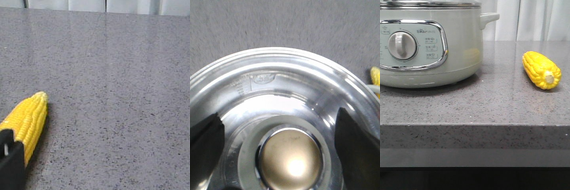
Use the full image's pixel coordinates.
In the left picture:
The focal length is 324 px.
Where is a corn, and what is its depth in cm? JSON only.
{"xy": [26, 123], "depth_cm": 37.7}
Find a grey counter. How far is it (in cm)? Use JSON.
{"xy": [157, 67], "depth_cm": 56.3}
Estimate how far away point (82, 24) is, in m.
0.720
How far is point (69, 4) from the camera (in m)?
0.784
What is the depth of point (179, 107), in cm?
46.9
